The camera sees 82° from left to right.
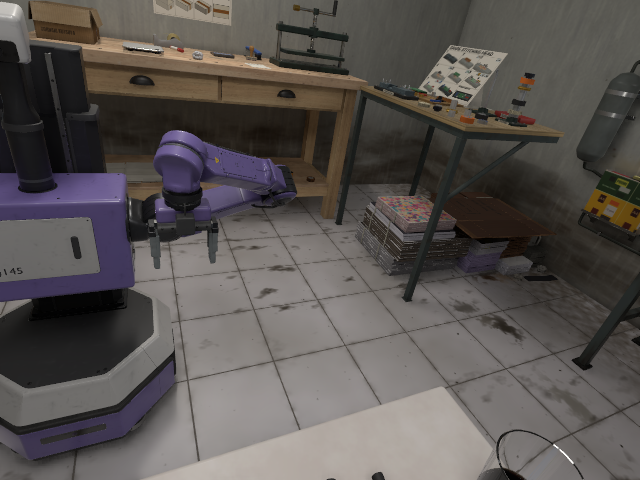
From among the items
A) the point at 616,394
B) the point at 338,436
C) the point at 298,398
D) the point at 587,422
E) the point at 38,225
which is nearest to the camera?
the point at 338,436

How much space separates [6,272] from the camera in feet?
2.552

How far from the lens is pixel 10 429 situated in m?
0.856

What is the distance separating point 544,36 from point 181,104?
7.441 feet

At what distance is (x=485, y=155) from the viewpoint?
267.7 cm

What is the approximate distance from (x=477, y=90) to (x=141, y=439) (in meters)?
2.006

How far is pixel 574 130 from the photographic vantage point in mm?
2108

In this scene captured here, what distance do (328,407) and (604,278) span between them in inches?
69.96

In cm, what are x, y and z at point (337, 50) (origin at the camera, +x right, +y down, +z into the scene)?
(11.9, -129.3, 249.2)

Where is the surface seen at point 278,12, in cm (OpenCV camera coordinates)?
(-25.4, -139.3, 223.6)

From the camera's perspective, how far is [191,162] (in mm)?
604

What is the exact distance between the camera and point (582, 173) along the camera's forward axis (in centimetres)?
208.7

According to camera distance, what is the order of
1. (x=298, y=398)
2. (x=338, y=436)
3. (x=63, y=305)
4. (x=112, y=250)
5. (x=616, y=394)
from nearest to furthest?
(x=338, y=436) < (x=112, y=250) < (x=63, y=305) < (x=298, y=398) < (x=616, y=394)

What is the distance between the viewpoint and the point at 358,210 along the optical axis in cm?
266.5

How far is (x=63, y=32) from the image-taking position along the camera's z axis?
1.552m

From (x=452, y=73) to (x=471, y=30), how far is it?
1.037m

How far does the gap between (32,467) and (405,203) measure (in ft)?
5.931

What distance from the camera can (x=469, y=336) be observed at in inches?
64.84

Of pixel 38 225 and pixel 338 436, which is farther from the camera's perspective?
pixel 38 225

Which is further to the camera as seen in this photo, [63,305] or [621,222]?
[621,222]

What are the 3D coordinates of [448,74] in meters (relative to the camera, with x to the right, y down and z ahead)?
(0.709, -0.913, 2.016)

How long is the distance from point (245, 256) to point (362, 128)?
1534mm

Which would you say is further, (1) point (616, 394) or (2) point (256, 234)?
(2) point (256, 234)
